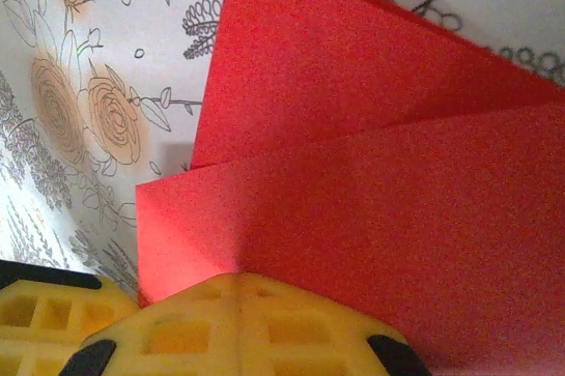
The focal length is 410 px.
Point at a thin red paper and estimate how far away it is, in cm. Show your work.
Location: (319, 59)
Edge pixels: (214, 52), (501, 109)
Size in pixels = √((501 - 214)² + (109 - 52)²) = 293 px
Physical size ≈ 4.4 cm
Distance from the camera = focal length × physical size / size in pixels = 410 × 4.4 / 293 = 6.2 cm
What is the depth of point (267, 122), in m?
0.07
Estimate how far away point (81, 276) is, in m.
0.14
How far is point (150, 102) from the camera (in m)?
0.10
